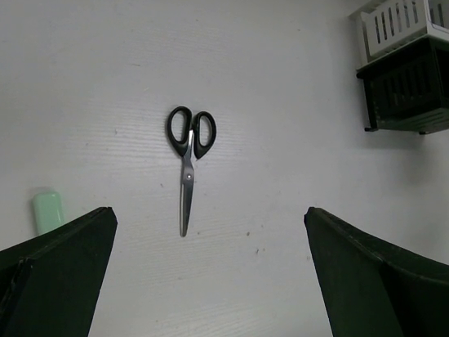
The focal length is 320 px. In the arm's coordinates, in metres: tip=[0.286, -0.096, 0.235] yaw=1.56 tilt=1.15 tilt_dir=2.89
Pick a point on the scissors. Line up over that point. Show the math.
Scissors: at (190, 141)
Spot straight below the gripper: (122, 231)
Gap right in the image: about 0.075 m
Gap up in the image: about 0.109 m
Image right, in the arm's axes = (cos(yaw), sin(yaw)) = (cos(1.56), sin(1.56)) = (0.011, 1.000)
Image up, in the arm's axes = (-sin(yaw), cos(yaw)) = (-1.000, 0.011)
Move = gap right * image right + gap up * image up = 0.075 * (0.011, 1.000) + 0.109 * (-1.000, 0.011) = (-0.108, 0.076) m
Goal = tip + move = (0.286, -0.096) + (-0.108, 0.076) = (0.178, -0.020) m
Distance to move = sqrt((-0.108)^2 + 0.076^2) = 0.132 m
Lined up to begin with (within 0.02 m)? 0.132 >= 0.02, so no
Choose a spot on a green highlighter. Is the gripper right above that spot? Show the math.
Green highlighter: at (49, 214)
Spot straight below the gripper: (122, 231)
Gap right in the image: about -0.072 m
Gap up in the image: about 0.015 m
Image right, in the arm's axes = (cos(yaw), sin(yaw)) = (cos(1.56), sin(1.56)) = (0.011, 1.000)
Image up, in the arm's axes = (-sin(yaw), cos(yaw)) = (-1.000, 0.011)
Move = gap right * image right + gap up * image up = -0.072 * (0.011, 1.000) + 0.015 * (-1.000, 0.011) = (-0.016, -0.072) m
Goal = tip + move = (0.286, -0.096) + (-0.016, -0.072) = (0.270, -0.168) m
Distance to move = sqrt((-0.016)^2 + (-0.072)^2) = 0.074 m
Lined up (within 0.02 m)? 0.074 >= 0.02, so no
